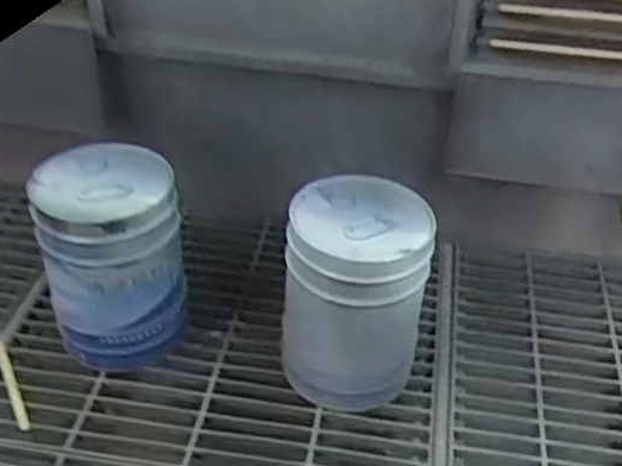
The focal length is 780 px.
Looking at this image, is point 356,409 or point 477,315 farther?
point 477,315

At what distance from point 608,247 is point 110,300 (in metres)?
1.154

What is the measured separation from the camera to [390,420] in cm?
151.3

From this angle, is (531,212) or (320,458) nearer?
(320,458)

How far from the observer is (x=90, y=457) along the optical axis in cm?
142.1

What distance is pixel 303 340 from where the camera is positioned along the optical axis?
1.450 m

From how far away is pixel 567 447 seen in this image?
1.480 meters

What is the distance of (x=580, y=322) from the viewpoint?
5.751 ft

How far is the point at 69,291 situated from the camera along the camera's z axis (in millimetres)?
1479

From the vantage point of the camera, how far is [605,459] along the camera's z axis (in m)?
1.464

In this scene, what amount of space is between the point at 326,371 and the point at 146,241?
40.8 cm

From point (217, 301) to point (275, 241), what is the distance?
8.06 inches

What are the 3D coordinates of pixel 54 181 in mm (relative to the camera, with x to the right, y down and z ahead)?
(-480, -97, 1471)

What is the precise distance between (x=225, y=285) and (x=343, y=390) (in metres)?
0.448

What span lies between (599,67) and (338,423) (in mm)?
898

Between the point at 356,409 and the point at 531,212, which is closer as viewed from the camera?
the point at 356,409

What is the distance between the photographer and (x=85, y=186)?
4.790 feet

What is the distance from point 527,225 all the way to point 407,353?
0.546m

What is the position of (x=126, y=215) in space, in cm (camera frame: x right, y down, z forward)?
(-33.4, -3.1, 142.4)

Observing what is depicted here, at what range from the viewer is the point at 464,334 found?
5.570ft

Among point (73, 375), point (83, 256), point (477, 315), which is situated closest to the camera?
point (83, 256)

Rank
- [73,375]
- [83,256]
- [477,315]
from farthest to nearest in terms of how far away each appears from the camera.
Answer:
1. [477,315]
2. [73,375]
3. [83,256]

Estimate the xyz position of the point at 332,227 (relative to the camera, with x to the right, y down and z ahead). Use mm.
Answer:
(38, -10, 1393)
